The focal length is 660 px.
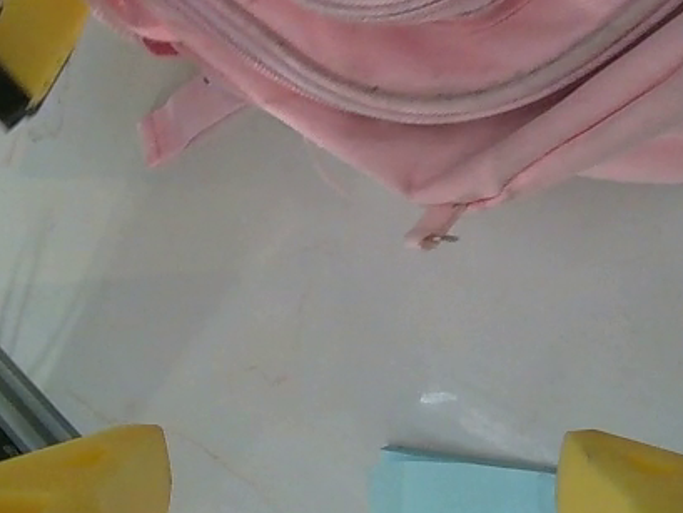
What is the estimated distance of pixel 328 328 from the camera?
0.848ft

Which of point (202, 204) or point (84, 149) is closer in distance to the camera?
point (202, 204)

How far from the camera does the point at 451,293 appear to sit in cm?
22.3

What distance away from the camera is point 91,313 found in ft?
1.20

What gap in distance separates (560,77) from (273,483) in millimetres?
207

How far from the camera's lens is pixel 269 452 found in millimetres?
282

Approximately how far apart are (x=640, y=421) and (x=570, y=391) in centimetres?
2.1

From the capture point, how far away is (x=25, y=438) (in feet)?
1.35

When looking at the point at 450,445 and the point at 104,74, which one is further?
the point at 104,74

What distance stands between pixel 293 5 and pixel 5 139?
32.6cm

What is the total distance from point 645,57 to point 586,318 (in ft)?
0.28

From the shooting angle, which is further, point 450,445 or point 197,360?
point 197,360

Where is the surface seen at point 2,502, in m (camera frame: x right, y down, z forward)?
(-0.038, 0.027, 0.074)

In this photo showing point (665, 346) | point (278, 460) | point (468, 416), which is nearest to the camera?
point (665, 346)

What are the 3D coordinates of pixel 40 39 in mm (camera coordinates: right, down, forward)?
(-132, -96, 284)

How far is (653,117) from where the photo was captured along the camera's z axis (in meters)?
0.14

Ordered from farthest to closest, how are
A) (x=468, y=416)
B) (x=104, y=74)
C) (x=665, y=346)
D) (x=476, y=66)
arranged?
(x=104, y=74), (x=468, y=416), (x=665, y=346), (x=476, y=66)

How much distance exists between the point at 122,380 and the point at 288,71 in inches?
9.12

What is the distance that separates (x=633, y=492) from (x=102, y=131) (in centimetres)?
33.4

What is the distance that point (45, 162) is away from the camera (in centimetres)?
38.9

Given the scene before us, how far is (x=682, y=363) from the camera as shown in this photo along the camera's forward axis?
0.18 meters

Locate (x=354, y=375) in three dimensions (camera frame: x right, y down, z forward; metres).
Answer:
(0.005, 0.045, 0.251)

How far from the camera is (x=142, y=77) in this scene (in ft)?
1.07
